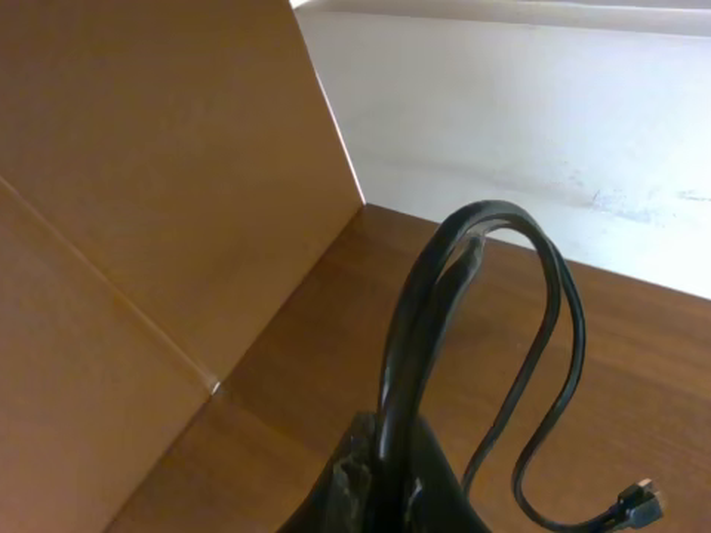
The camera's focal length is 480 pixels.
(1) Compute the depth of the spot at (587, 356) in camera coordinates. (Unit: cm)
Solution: 61.9 centimetres
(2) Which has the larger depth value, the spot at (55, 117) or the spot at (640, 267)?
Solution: the spot at (640, 267)
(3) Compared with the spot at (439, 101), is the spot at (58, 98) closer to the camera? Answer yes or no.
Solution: yes
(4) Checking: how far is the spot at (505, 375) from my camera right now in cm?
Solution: 63.4 centimetres
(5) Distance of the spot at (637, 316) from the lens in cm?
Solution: 63.5 centimetres
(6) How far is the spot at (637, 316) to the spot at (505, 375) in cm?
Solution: 20.5 centimetres
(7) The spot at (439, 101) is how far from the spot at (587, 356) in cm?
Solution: 39.8 centimetres
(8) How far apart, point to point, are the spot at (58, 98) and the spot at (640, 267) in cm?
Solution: 73.3 centimetres
